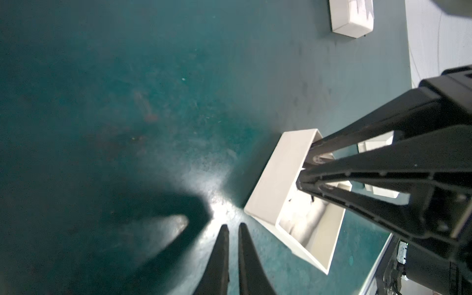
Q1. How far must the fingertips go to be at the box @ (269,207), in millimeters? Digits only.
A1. 29

